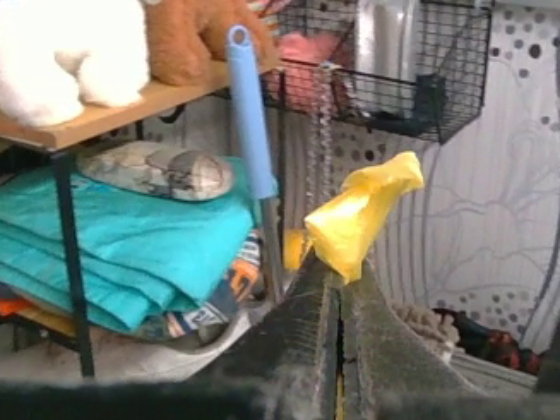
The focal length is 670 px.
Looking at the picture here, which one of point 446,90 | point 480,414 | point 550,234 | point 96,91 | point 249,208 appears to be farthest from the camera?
point 550,234

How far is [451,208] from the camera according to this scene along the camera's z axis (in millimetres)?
863

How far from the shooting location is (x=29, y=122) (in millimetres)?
481

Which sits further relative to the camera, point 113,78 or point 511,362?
point 511,362

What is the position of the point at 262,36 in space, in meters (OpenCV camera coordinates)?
(-0.016, -0.168, 0.649)

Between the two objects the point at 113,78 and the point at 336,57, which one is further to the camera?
the point at 336,57

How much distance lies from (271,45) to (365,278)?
0.562m

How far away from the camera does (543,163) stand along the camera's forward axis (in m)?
0.768

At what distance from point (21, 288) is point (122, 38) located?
0.690ft

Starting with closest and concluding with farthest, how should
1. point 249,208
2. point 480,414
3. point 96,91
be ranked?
point 480,414
point 96,91
point 249,208

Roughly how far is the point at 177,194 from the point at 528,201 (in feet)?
1.432

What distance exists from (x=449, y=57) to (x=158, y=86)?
356 mm

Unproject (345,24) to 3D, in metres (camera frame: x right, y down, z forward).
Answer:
(0.082, -0.232, 0.826)

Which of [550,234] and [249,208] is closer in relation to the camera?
[249,208]

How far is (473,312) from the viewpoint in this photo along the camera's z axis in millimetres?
899

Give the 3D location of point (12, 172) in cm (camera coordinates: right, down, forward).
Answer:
(-26.6, -3.8, 69.5)

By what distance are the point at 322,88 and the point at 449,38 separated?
0.582ft

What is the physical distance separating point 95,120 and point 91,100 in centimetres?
3.0

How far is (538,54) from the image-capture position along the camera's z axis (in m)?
0.723

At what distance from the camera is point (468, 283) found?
2.915ft

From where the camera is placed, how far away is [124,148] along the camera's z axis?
2.173 ft

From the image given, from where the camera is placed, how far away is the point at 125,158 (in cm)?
64.5

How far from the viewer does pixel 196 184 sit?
610 mm
